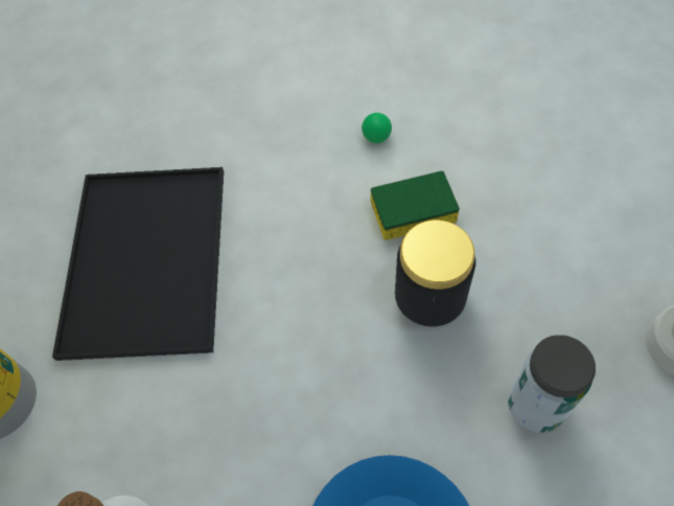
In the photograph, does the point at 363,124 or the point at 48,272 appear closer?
the point at 48,272

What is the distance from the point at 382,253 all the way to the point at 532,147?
0.827 feet

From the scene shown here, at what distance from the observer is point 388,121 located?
893mm

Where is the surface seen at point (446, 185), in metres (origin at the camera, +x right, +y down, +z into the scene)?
(0.134, -0.082, 0.842)

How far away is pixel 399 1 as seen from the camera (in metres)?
1.05

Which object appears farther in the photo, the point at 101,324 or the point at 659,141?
the point at 659,141

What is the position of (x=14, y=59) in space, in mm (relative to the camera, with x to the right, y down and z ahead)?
(-479, -288, 1027)

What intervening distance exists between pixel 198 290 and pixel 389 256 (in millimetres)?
230

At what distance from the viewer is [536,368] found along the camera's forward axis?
626mm

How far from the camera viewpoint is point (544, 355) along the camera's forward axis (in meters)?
0.63

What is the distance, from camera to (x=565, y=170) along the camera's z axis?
34.73 inches

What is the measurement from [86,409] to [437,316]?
1.294 feet

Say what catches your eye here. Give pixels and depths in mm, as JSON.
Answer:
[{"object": "sponge", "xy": [413, 203], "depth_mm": 831}, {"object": "jar", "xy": [434, 273], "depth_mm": 698}, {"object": "ball", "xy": [376, 128], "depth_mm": 886}]

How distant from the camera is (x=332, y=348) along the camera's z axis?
77.5cm

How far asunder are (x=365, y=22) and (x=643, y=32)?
0.40 meters

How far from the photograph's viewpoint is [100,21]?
41.73 inches

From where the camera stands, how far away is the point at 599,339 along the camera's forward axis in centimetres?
76.7
